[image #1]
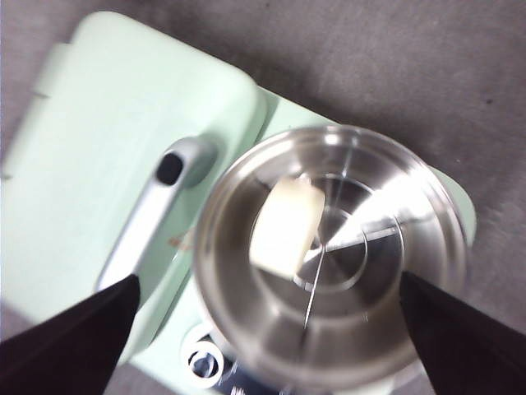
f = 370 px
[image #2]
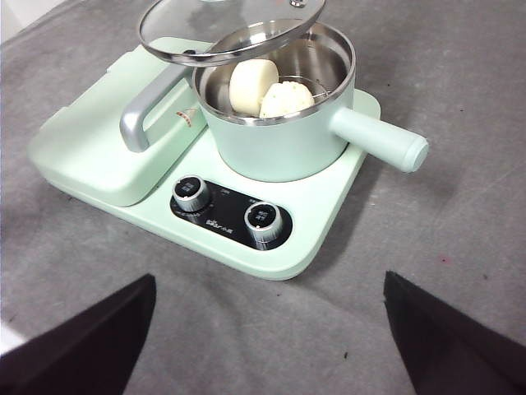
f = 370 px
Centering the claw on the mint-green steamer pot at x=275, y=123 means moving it 0.4 cm to the right and 1.6 cm up.
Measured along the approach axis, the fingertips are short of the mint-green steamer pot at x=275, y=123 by 21.2 cm.
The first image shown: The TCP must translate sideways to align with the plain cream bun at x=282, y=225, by 0.7 cm to the right.
